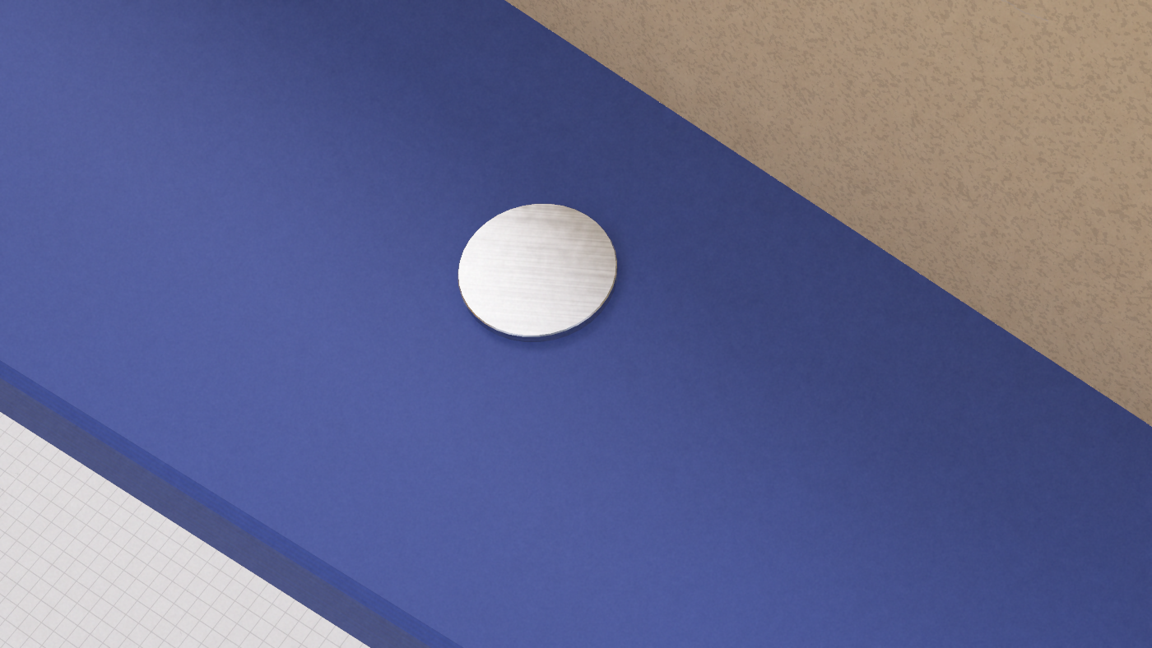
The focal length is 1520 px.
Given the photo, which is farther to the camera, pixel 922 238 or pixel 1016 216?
pixel 922 238

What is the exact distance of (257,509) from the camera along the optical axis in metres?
0.229

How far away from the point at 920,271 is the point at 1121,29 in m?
0.071

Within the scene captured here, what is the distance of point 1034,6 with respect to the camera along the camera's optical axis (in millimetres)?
181

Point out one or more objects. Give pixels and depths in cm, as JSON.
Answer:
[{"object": "coin", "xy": [537, 272], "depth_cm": 24.4}]

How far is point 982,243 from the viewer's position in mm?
222

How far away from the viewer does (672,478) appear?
22.5cm

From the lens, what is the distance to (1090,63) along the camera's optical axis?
0.592ft

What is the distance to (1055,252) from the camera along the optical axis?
0.211m

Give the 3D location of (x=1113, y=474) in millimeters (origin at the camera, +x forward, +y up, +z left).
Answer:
(219, -22, -77)

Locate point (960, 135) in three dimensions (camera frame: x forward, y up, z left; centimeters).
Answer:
(20.8, 2.6, -5.2)

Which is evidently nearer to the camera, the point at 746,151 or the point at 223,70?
the point at 746,151

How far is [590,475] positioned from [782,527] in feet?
0.096

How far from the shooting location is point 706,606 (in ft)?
0.702

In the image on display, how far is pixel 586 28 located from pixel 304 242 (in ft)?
0.200

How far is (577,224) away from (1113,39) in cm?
9.7

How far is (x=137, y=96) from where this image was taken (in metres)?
0.275

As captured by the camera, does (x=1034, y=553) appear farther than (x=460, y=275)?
No
